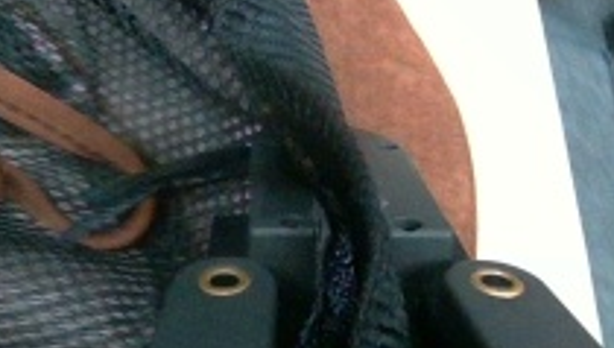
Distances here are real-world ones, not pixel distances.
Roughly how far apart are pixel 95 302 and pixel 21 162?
0.142 feet

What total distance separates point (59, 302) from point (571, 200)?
168 mm

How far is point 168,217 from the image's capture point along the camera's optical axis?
0.464ft

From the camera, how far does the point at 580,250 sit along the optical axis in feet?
0.693

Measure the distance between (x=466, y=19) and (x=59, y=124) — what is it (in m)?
0.169

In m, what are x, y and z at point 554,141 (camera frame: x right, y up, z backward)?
(0.088, 0.012, -0.233)

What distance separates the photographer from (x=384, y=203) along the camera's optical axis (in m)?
0.090

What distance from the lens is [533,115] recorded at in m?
0.237

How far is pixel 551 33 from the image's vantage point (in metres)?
1.257

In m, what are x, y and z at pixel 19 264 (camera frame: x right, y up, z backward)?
(-0.064, -0.020, -0.136)

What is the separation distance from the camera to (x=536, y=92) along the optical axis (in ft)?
0.802

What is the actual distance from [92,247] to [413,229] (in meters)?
0.082

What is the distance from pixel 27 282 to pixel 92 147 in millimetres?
33

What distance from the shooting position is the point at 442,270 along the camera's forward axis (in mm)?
78

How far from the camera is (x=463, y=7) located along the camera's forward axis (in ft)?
0.841

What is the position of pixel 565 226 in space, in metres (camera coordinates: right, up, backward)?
(0.084, -0.017, -0.215)

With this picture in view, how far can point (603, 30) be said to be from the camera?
1307mm
